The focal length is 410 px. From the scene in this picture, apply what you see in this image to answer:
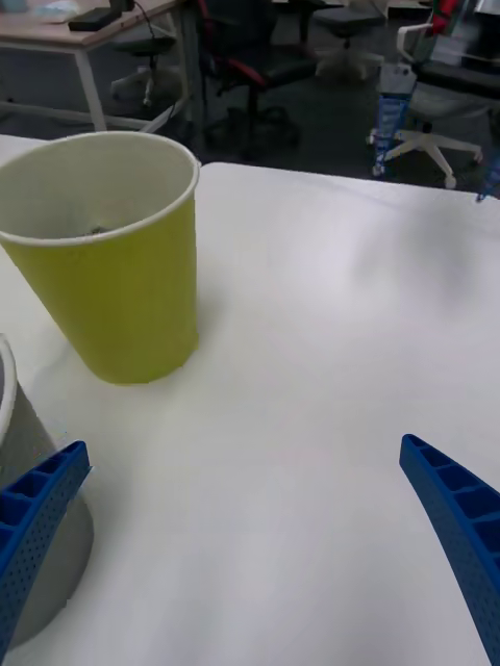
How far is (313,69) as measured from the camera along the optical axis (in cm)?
237.3

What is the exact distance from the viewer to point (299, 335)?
1.794ft

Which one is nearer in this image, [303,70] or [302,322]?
[302,322]

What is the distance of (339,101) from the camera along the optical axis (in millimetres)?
3123

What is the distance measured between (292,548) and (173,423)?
182mm

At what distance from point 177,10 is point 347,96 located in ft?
4.594

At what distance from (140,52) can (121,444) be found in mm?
2701

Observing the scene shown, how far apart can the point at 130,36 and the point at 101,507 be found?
9.428 feet

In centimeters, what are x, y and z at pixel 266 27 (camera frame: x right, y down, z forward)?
(10.2, -177.3, 233.3)

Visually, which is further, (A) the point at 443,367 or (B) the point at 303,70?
(B) the point at 303,70

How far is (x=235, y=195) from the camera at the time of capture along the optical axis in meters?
0.787

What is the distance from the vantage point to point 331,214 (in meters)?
0.733

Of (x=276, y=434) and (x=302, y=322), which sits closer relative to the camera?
(x=276, y=434)

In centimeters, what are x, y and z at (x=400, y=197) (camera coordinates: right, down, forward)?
(28.6, -26.0, 76.6)

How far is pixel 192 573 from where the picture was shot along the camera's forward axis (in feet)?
1.193

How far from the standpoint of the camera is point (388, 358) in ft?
1.702

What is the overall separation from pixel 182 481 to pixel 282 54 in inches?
105.34

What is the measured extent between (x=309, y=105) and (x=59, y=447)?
3299 millimetres

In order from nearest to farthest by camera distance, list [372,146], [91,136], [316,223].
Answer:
[91,136], [316,223], [372,146]

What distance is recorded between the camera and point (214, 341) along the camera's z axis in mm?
543

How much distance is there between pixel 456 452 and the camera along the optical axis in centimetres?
43.5

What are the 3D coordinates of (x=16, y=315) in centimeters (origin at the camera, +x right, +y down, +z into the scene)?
(-33.4, -2.8, 58.4)

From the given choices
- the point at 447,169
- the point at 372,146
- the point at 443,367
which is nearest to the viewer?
the point at 443,367
